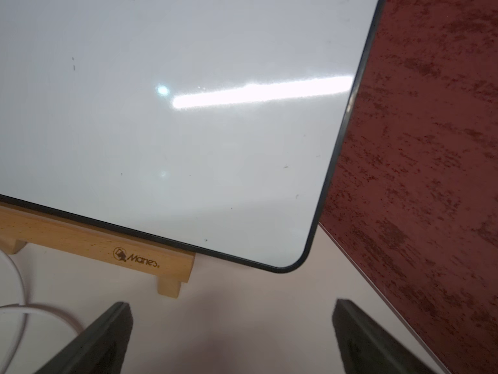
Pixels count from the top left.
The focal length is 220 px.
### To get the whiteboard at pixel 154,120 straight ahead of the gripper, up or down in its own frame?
Up.

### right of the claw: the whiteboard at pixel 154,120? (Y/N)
N.

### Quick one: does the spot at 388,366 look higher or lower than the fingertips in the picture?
Lower.

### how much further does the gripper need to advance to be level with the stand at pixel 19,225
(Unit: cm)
7.5 centimetres.

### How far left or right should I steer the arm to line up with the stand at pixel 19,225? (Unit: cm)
16.4 centimetres to the left.

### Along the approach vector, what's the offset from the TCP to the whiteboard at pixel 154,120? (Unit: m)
0.118 metres.

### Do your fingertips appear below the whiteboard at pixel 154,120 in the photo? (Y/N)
Y.

